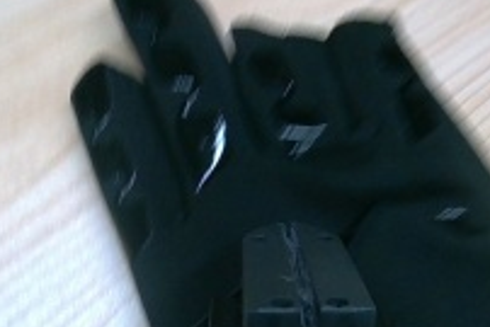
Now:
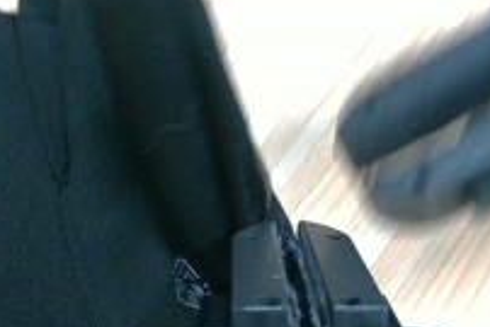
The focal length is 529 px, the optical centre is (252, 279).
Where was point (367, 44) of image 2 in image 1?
out of view
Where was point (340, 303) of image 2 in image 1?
moved
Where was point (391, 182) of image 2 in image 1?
out of view
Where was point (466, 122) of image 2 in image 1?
out of view
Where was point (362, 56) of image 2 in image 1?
out of view
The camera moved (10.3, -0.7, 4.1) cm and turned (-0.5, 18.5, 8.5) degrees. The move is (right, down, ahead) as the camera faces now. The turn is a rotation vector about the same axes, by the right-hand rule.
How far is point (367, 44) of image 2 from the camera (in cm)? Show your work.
In image 1: out of view, so can't triangulate
Depth by eye ≈ 19.2 cm
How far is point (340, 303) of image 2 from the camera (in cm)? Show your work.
In image 1: it moved, so can't triangulate
Depth by eye ≈ 8.3 cm
